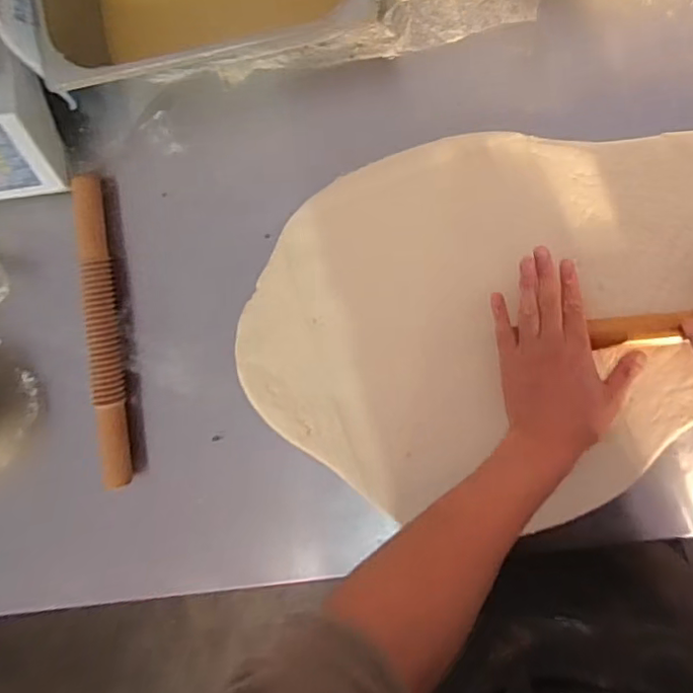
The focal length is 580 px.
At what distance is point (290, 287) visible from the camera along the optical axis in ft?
2.088

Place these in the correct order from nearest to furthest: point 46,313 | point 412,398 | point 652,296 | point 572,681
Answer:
1. point 572,681
2. point 652,296
3. point 412,398
4. point 46,313

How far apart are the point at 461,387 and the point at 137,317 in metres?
0.378

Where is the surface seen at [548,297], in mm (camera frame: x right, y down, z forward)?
(195, -49, 543)

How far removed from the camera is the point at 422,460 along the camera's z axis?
653mm

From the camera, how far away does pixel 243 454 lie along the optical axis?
27.31 inches

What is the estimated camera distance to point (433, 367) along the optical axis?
2.131ft

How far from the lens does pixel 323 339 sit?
65.1 centimetres

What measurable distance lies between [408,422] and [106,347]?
0.342 meters

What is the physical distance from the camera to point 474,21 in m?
0.549

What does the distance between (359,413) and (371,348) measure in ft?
0.233

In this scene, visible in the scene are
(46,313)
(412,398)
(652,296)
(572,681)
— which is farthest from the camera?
(46,313)

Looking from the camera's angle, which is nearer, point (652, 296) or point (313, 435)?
point (652, 296)

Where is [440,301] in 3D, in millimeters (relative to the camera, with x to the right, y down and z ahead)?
(105, -53, 636)

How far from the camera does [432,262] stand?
24.75 inches

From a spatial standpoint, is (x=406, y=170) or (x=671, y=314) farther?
(x=406, y=170)

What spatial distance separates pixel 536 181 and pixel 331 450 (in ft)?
1.176

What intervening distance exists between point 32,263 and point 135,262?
0.129 m

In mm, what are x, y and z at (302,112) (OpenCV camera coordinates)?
(-50, -270, 640)

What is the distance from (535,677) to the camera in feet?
1.650

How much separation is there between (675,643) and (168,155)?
0.718 meters

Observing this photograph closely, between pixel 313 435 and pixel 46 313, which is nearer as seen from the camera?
pixel 313 435

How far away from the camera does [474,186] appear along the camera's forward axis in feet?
1.942
